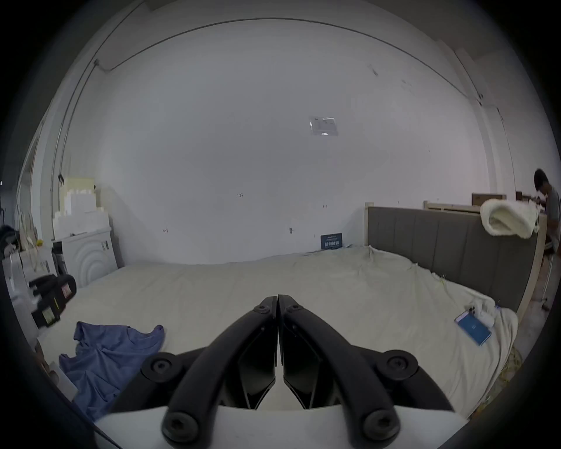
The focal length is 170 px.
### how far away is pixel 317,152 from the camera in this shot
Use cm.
115 centimeters.

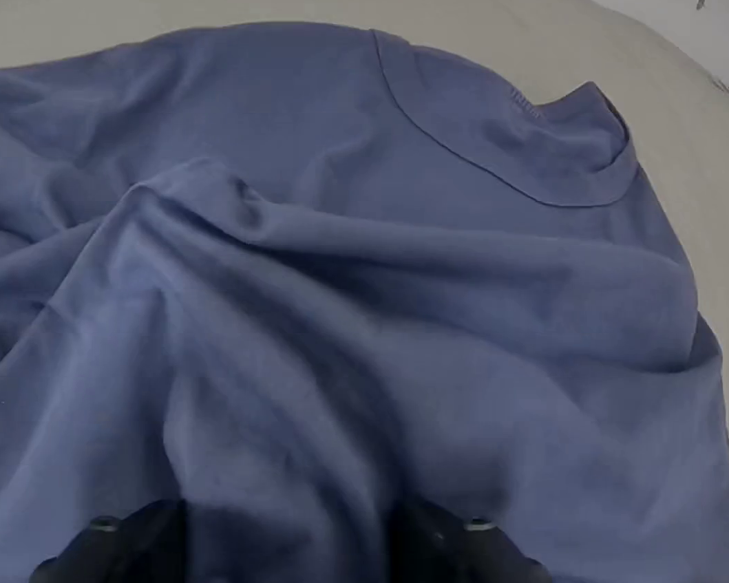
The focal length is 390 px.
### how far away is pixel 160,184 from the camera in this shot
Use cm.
14 centimeters.

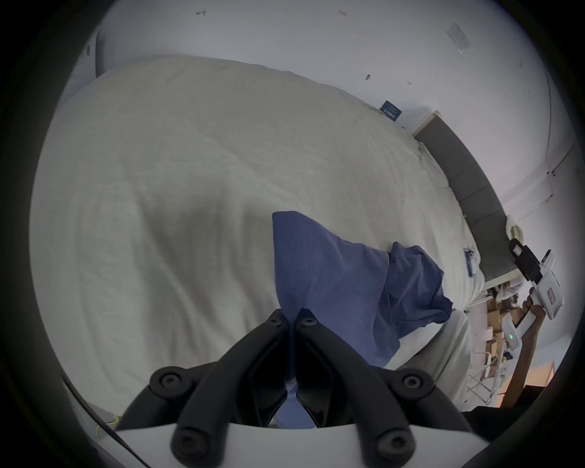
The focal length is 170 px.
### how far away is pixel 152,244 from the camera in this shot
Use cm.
16 centimeters.

